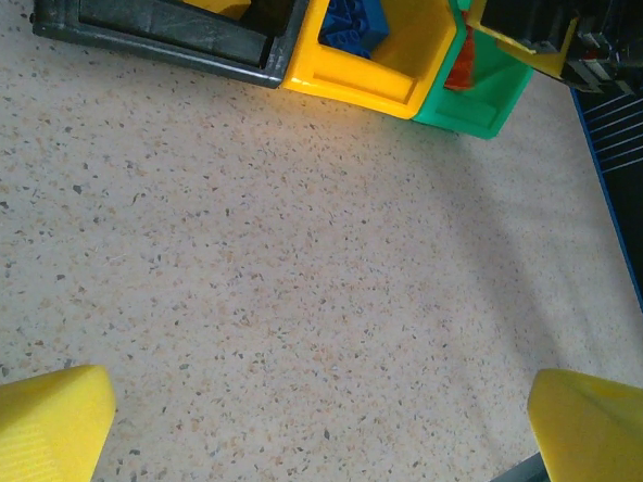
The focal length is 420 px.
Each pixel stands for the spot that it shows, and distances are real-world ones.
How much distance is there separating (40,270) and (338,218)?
0.559 ft

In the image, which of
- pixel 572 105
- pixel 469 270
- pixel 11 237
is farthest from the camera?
pixel 572 105

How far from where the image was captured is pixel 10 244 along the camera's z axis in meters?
0.163

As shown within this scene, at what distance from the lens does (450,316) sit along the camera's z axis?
32.8cm

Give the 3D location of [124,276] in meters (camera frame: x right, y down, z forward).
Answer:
(-0.088, 0.016, 0.187)

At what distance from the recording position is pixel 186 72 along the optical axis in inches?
9.27

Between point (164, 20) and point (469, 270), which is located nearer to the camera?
point (164, 20)

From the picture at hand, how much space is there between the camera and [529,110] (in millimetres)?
556

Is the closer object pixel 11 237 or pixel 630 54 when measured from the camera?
pixel 11 237

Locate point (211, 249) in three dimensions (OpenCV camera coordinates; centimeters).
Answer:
(-5.7, 0.4, 21.7)

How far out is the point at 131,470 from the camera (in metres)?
0.169

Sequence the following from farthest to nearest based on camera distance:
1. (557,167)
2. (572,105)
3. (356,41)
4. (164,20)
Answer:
(572,105) → (557,167) → (356,41) → (164,20)

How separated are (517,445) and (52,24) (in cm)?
40.3

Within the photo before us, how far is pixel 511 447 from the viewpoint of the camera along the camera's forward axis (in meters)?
0.332

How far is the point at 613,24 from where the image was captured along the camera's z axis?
226 millimetres

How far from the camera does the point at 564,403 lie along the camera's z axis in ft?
0.270

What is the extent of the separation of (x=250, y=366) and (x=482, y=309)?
0.226 m

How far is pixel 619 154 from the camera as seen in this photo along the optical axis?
0.695 metres

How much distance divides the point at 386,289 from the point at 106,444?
0.186m

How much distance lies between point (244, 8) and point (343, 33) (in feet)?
0.272

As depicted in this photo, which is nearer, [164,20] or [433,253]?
[164,20]

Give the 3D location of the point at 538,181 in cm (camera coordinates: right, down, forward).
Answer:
(26.0, -7.1, 50.9)

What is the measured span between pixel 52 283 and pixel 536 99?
2.029ft
